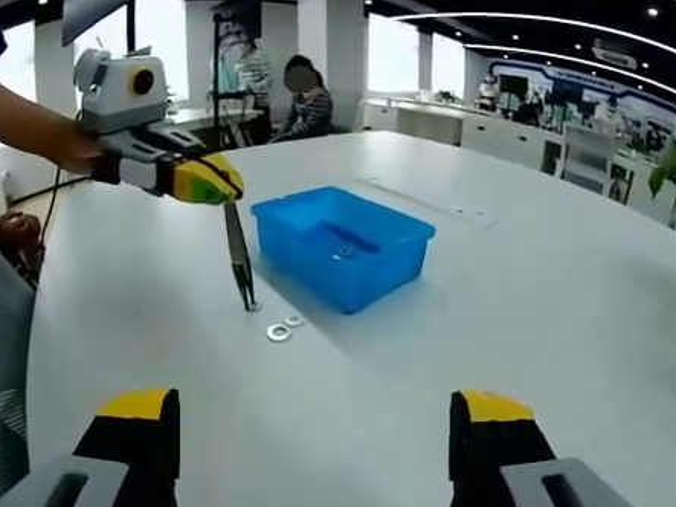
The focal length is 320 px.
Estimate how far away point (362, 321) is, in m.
0.266
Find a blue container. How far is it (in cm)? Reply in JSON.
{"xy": [347, 245], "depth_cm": 37.9}
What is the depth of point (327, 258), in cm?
27.0
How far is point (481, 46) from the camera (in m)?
4.888
